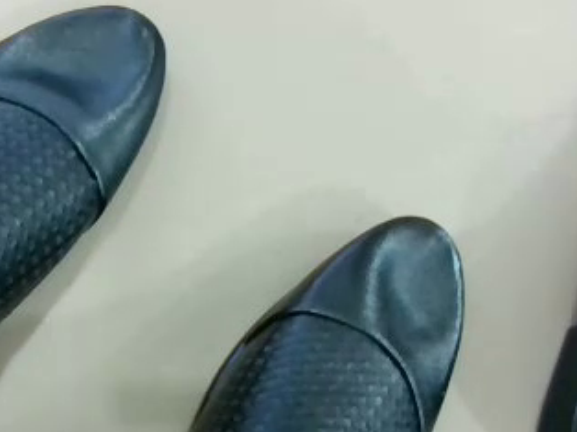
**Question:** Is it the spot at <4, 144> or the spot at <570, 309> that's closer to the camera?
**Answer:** That would be the spot at <4, 144>.

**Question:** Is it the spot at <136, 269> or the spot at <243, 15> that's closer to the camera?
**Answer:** That would be the spot at <136, 269>.

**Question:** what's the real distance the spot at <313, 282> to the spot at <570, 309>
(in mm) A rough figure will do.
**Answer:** 148 mm

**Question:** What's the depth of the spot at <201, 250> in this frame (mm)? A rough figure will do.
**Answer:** Roughly 265 mm from the viewpoint.

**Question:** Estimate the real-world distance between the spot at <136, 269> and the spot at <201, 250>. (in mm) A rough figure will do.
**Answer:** Roughly 27 mm.

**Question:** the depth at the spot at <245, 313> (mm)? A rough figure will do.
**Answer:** Estimated at 265 mm.

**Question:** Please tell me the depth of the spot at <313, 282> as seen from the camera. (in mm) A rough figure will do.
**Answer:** About 249 mm.

